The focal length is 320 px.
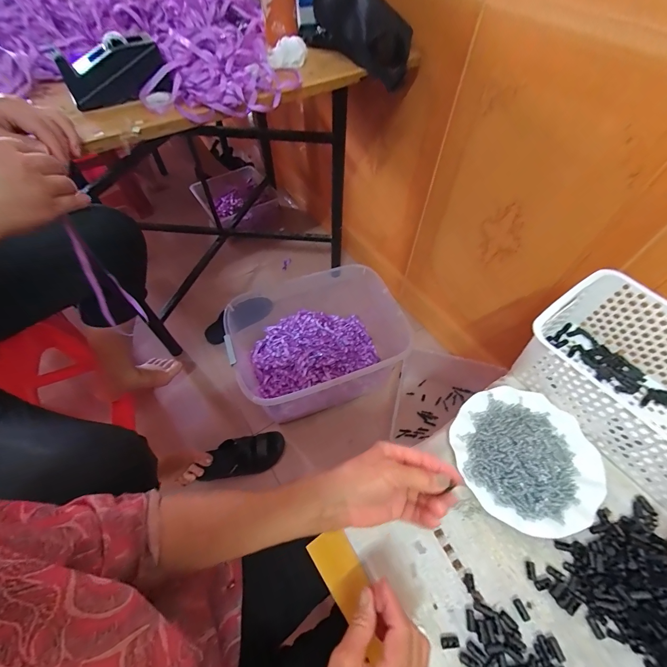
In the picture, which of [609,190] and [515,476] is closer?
[515,476]

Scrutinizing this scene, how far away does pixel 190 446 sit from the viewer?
103.7 cm

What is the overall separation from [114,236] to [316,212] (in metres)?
0.963

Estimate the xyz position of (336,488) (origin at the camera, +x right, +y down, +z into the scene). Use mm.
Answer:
(3, 156, 324)

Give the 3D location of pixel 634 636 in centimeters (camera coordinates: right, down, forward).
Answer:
(31.4, 31.6, 33.5)

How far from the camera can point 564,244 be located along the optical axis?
62.5 centimetres

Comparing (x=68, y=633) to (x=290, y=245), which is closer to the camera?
(x=68, y=633)

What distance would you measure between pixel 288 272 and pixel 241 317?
0.277 meters

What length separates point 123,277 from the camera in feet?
2.239

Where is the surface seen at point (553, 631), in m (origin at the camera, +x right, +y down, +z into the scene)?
(0.235, 0.318, 0.343)

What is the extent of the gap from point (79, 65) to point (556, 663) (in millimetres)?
960

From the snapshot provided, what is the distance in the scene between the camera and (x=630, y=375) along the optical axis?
504mm

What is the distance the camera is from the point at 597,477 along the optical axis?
1.346 feet

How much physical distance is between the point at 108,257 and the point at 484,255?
0.845 metres

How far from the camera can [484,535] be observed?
1.295 ft

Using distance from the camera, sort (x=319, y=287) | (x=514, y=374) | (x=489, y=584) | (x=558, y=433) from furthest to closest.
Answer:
(x=319, y=287), (x=514, y=374), (x=558, y=433), (x=489, y=584)

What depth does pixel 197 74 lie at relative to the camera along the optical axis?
0.522m

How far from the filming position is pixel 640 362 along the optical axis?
50.7 cm

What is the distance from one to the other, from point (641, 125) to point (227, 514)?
0.748m

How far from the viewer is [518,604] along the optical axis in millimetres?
353

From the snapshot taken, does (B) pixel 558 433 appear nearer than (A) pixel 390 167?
Yes

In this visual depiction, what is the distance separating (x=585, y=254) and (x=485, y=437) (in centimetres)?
42.3

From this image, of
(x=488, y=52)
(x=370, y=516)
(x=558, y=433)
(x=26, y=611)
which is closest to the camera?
(x=26, y=611)
